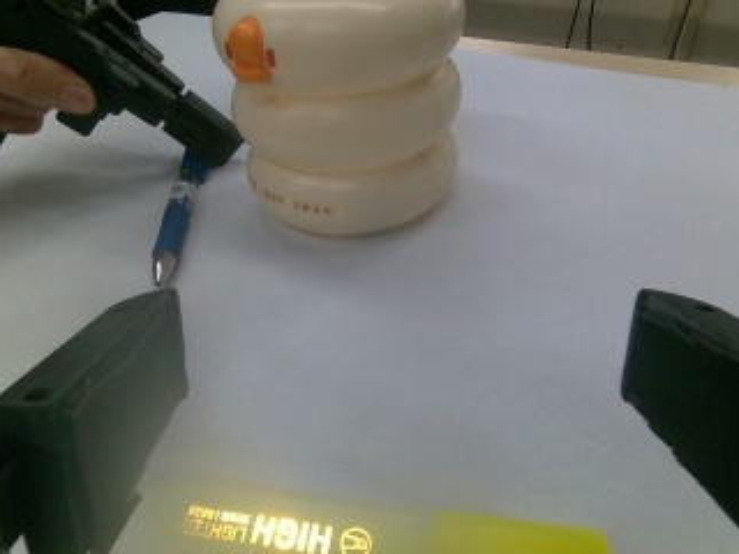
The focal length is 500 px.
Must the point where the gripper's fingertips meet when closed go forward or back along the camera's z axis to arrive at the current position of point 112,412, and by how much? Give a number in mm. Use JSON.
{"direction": "back", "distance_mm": 48}

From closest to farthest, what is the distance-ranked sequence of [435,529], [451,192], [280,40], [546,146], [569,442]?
[435,529] < [569,442] < [280,40] < [451,192] < [546,146]

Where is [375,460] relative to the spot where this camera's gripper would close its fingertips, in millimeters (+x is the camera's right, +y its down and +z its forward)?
(-4, 47, 34)

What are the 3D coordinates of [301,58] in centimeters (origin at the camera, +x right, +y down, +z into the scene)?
(-2.4, -7.5, 17.2)

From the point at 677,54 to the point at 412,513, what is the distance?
1482 mm

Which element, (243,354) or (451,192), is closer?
(243,354)

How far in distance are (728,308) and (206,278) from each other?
202 millimetres

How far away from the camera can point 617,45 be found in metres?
1.29

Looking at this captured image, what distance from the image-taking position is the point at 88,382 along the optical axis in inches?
2.44

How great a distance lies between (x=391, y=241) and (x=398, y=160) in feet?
0.12

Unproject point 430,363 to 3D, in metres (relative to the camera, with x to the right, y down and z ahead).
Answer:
(0.021, 0.030, 0.173)

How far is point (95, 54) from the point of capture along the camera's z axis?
8.93 inches

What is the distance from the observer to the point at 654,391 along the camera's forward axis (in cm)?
8.5

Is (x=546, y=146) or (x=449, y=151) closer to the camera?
(x=449, y=151)

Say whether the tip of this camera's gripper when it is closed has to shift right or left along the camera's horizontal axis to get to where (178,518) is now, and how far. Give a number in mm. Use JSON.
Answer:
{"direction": "left", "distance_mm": 56}

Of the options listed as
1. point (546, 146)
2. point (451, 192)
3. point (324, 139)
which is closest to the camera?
point (324, 139)

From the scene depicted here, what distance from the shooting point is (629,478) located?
0.453 feet

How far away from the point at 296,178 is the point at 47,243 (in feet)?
0.44

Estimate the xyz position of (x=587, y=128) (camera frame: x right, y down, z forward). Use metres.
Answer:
(0.128, -0.087, 0.296)

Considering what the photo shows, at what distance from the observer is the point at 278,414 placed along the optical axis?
0.16 metres

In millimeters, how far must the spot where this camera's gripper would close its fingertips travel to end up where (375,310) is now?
82

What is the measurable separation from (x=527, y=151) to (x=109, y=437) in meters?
0.26

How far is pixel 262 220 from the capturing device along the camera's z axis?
24.5cm

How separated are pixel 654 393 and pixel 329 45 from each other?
0.14 metres

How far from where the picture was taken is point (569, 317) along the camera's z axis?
18.5 cm

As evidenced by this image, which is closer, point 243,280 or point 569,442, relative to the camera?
point 569,442

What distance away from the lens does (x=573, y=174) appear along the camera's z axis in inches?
10.21
